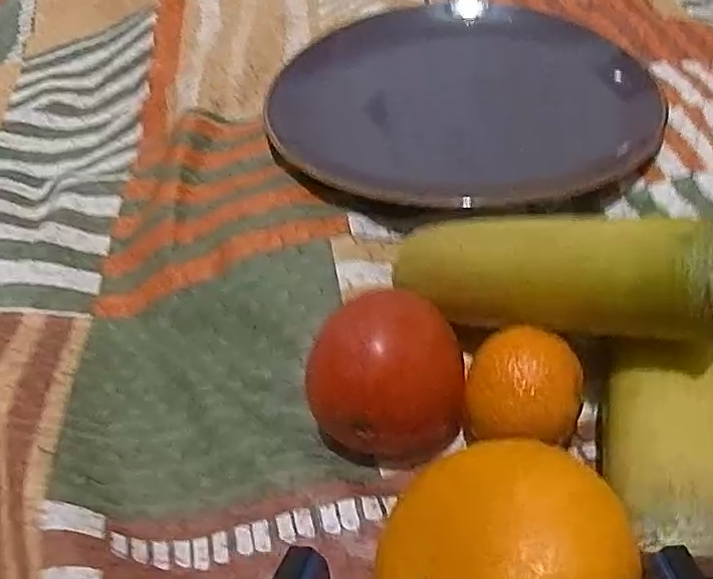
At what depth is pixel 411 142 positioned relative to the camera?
280mm

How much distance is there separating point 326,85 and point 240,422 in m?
0.189

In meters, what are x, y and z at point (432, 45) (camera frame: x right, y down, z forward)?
(0.036, -0.139, 0.329)

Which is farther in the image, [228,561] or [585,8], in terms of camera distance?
[585,8]

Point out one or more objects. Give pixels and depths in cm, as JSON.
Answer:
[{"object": "empty purple plate", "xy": [465, 105], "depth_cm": 29.9}, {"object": "patchwork blanket", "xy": [189, 376], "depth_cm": 21.2}]

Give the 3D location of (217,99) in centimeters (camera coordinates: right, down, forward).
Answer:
(-7.9, -10.4, 32.3)

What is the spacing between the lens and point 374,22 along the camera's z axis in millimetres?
341

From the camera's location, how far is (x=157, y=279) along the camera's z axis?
0.819 feet

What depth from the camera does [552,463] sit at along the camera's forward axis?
0.388 ft

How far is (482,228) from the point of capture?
0.620 ft

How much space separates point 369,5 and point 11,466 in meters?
0.339

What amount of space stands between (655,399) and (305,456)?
10.3 cm

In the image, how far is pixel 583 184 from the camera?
0.748 feet

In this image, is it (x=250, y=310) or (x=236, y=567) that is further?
(x=250, y=310)

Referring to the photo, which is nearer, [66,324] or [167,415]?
[167,415]

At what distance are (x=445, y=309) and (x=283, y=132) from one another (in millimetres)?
134

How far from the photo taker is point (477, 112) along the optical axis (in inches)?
11.59

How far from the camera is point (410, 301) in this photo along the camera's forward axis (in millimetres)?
175
